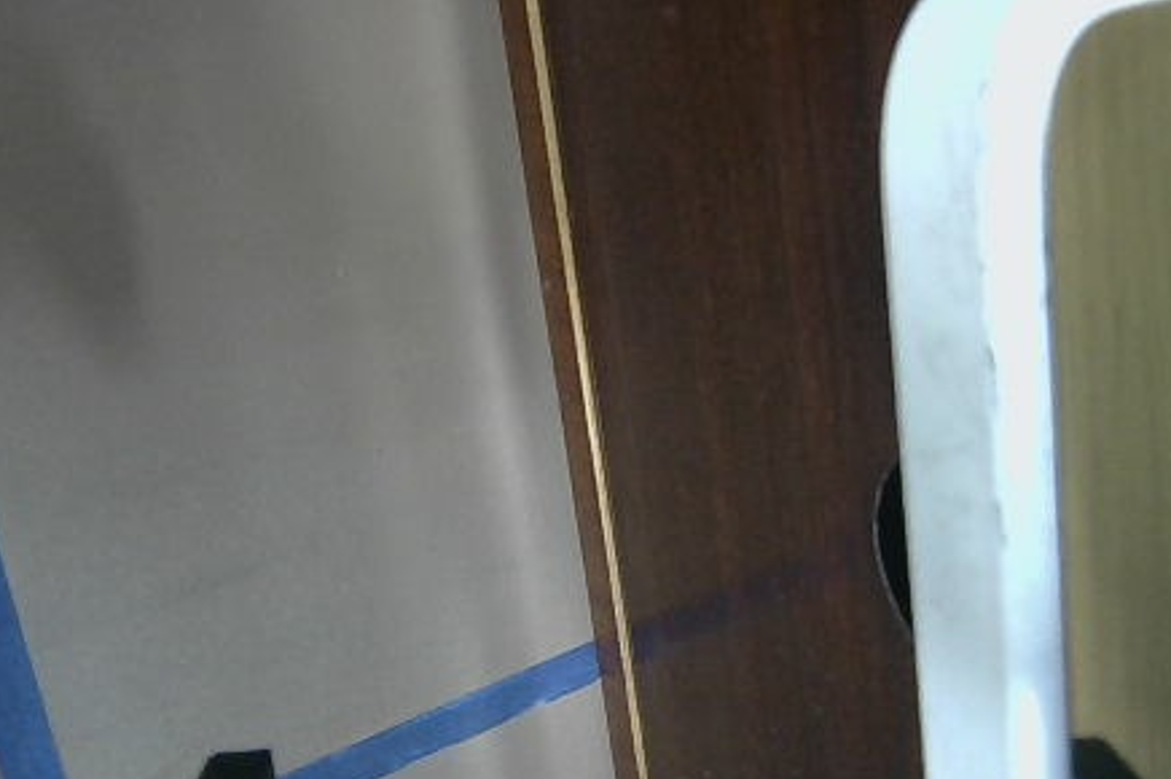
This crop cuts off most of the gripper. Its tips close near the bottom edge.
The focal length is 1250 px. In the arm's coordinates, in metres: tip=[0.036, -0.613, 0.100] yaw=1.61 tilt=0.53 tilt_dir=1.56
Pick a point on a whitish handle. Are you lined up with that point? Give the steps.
Whitish handle: pixel (987, 479)
Spot straight below the gripper: (348, 549)
Gap right in the picture ≈ 0.004 m
Gap up in the picture ≈ 0.049 m
Picture right, in the arm's axes = (cos(yaw), sin(yaw)) = (cos(1.61), sin(1.61)) = (-0.039, 0.999)
Picture up, in the arm's axes = (-sin(yaw), cos(yaw)) = (-0.999, -0.039)
Move = gap right * picture right + gap up * picture up = 0.004 * (-0.039, 0.999) + 0.049 * (-0.999, -0.039) = (-0.049, 0.002) m
New position = tip + move = (0.036, -0.613) + (-0.049, 0.002) = (-0.013, -0.611) m
Distance to move = sqrt((-0.049)^2 + 0.002^2) = 0.049 m
Lined up (within 0.02 m)? 0.049 >= 0.02, so no
